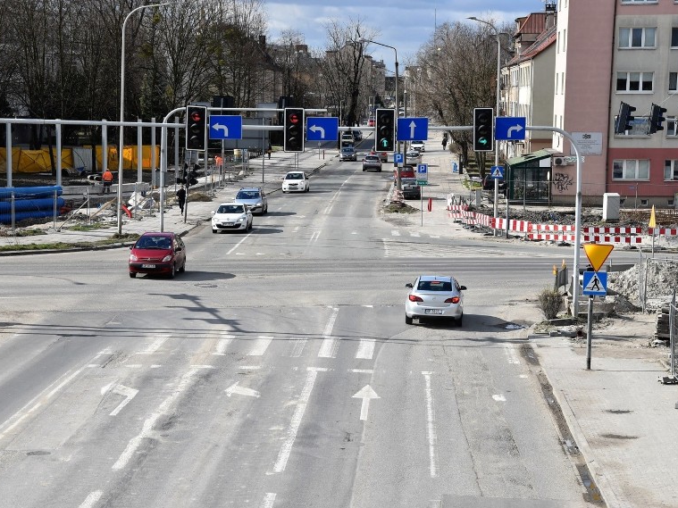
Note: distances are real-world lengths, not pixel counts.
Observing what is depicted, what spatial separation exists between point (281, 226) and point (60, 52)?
115 feet

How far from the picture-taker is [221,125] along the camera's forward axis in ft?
135

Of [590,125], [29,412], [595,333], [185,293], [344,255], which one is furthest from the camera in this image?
[590,125]

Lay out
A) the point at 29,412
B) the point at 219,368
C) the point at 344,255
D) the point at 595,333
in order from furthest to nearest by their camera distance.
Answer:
1. the point at 344,255
2. the point at 595,333
3. the point at 219,368
4. the point at 29,412

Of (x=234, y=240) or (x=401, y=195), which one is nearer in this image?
(x=234, y=240)

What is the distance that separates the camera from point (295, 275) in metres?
35.2

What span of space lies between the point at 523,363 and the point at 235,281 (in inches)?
521

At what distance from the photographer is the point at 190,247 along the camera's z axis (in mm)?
43270

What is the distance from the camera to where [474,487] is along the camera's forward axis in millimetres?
14010

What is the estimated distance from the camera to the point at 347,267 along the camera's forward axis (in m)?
37.6

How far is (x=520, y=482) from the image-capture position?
14320 mm

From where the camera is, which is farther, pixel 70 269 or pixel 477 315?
pixel 70 269

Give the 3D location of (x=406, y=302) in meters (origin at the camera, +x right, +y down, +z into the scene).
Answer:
(1.84, 1.30, 26.96)

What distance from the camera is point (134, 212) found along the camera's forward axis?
56.4 metres

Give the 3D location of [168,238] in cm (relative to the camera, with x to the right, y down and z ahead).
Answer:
(-584, -52, 3417)

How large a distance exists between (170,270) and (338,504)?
69.8 ft

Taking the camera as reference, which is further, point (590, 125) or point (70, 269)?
point (590, 125)

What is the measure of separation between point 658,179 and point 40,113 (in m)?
46.6

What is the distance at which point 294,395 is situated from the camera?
19.0 meters

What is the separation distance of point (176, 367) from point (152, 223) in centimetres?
3200

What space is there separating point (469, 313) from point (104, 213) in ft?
99.8

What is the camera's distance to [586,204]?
209 ft

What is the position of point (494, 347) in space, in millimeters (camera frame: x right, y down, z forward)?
(3822, 2306, 24519)
